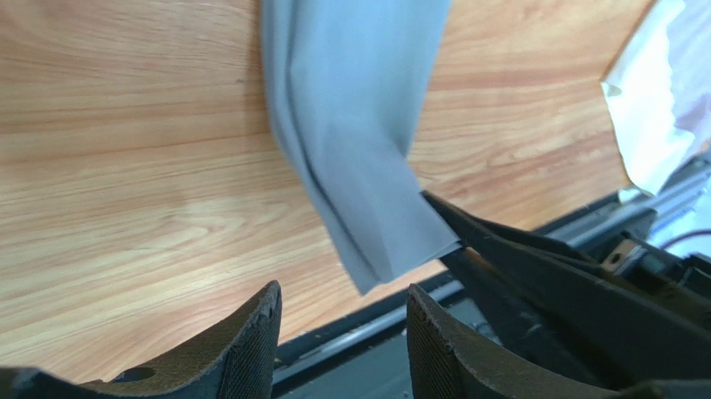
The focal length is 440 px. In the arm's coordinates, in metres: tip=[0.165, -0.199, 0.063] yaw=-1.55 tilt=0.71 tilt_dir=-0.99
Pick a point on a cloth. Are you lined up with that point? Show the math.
Cloth: pixel (349, 39)
Going straight down, the gripper lands at: (262, 223)
Gap right in the image: about 0.042 m
Gap up in the image: about 0.072 m
Image right, in the arm's axes = (cos(yaw), sin(yaw)) = (cos(-1.55), sin(-1.55)) = (0.021, -1.000)
Image up, in the arm's axes = (-sin(yaw), cos(yaw)) = (1.000, 0.021)
Move = gap right * image right + gap up * image up = 0.042 * (0.021, -1.000) + 0.072 * (1.000, 0.021) = (0.073, -0.040) m
New position = tip + move = (0.165, -0.199) + (0.073, -0.040) = (0.238, -0.239) m
Length of the move = sqrt(0.073^2 + (-0.040)^2) = 0.083 m
Lined up (within 0.02 m)? 0.083 >= 0.02, so no
